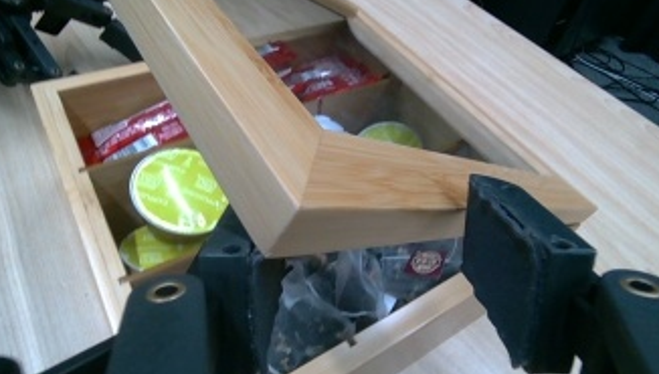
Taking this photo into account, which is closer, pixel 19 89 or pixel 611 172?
pixel 19 89

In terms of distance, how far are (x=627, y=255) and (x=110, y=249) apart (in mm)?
347

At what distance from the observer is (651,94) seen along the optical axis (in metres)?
1.737

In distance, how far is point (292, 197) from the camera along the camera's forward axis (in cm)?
7.5

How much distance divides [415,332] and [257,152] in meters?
0.138

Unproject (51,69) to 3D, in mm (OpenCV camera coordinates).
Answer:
(-193, -81, 304)

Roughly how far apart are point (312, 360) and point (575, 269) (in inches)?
4.85

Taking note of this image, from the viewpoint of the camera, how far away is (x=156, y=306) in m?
0.064

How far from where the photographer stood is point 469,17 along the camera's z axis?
540mm

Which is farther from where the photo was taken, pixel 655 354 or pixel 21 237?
pixel 21 237

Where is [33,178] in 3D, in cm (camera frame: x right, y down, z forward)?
(-20.1, -0.6, 30.0)

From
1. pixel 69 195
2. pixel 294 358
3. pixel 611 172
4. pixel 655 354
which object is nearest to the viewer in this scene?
pixel 655 354

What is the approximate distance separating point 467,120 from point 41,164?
0.954 feet

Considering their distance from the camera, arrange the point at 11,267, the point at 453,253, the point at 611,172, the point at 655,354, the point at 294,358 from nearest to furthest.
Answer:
the point at 655,354
the point at 294,358
the point at 453,253
the point at 11,267
the point at 611,172

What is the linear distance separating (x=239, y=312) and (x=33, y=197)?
282 mm

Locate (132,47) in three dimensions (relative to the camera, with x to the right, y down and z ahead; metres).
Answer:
(-0.170, -0.121, 0.379)

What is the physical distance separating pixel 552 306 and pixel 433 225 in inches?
1.89

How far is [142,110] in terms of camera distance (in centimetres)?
29.1

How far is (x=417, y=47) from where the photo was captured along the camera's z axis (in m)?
0.476

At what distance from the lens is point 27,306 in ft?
0.803

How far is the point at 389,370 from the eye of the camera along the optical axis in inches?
8.92

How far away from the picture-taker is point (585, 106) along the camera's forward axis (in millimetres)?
449

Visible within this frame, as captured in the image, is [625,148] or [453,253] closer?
[453,253]
